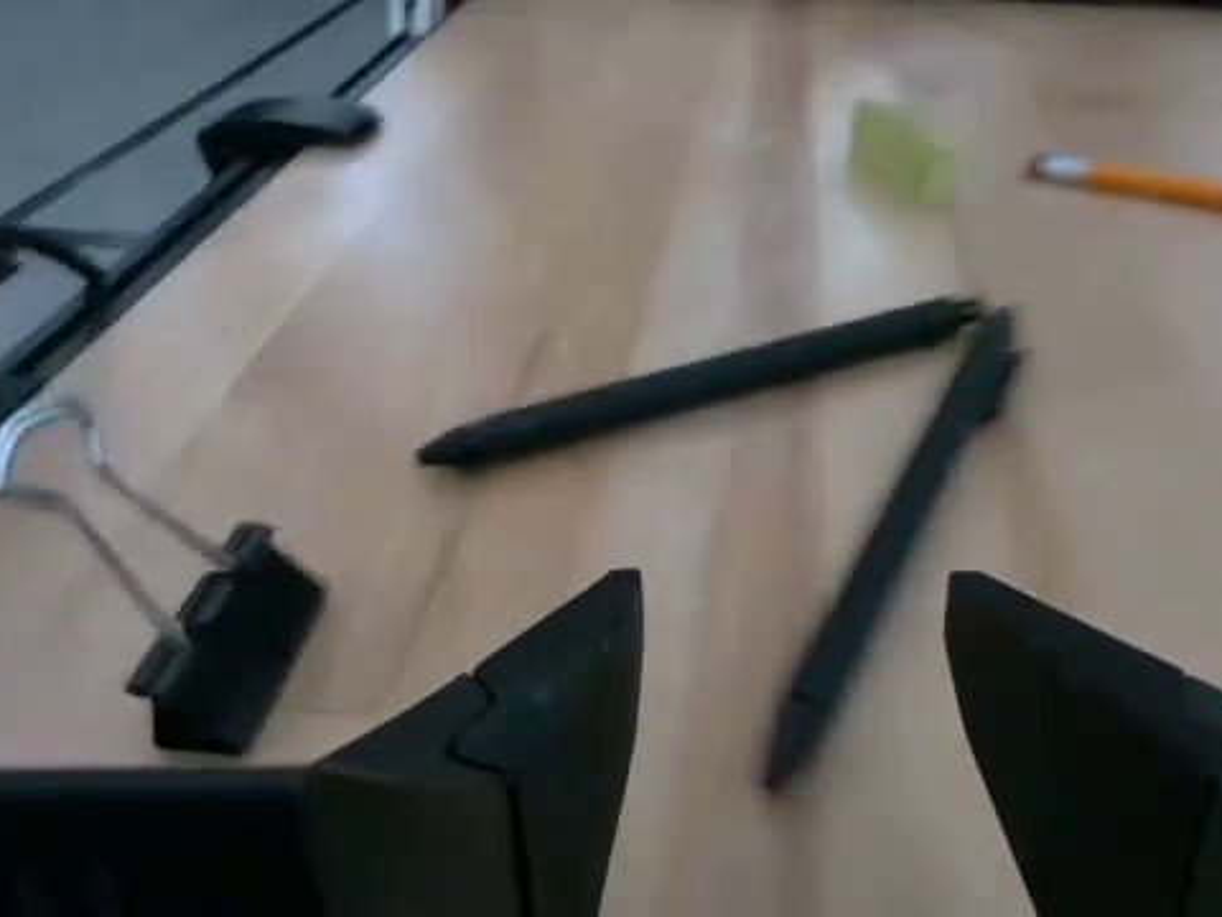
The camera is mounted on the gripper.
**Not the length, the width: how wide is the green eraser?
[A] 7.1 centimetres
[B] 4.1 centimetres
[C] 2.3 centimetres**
[C]

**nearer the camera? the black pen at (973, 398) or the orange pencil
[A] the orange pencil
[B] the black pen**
[B]

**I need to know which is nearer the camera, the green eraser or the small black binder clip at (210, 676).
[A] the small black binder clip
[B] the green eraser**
[A]

